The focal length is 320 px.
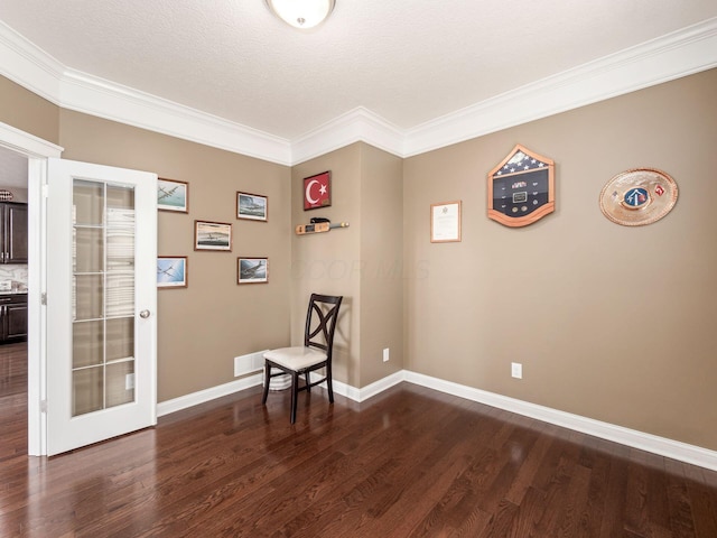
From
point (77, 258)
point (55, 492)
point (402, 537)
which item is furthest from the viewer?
point (77, 258)

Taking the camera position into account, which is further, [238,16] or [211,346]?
[211,346]

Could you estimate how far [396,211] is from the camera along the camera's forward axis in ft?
12.1

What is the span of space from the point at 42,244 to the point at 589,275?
4101mm

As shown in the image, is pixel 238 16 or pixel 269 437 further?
pixel 269 437

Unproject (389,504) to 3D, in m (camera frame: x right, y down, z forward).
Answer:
(0.18, 1.36, 1.87)

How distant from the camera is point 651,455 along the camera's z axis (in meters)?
2.28

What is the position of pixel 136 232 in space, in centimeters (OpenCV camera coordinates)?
(-184, -30, 268)

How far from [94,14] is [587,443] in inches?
172

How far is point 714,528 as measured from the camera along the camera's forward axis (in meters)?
1.68

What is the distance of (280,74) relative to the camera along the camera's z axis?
255 cm

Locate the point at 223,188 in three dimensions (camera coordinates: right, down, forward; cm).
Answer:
(-140, -83, 338)

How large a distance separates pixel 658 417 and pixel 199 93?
4.36 m

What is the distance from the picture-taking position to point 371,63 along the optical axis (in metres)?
2.42

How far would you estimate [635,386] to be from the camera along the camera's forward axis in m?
2.38

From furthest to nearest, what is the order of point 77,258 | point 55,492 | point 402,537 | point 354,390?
1. point 354,390
2. point 77,258
3. point 55,492
4. point 402,537

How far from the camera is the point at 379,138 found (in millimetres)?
3422

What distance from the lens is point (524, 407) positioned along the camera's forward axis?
289cm

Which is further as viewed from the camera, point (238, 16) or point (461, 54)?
point (461, 54)

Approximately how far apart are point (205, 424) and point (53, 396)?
3.54ft

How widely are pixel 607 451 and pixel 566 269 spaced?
1.35 m

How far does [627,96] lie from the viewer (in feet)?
7.86

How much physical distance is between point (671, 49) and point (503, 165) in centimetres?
123
